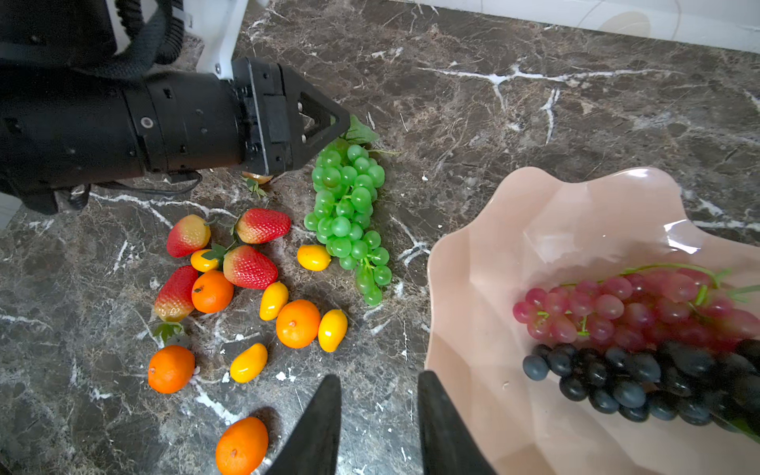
1. Sharing only one half of the picture, right or left, which half would mostly leave out the fruit bowl at <552, 231>?
left
2. From the camera's view, to sweep the tangerine at <299, 319> away from the gripper, do you sweep to the right?
no
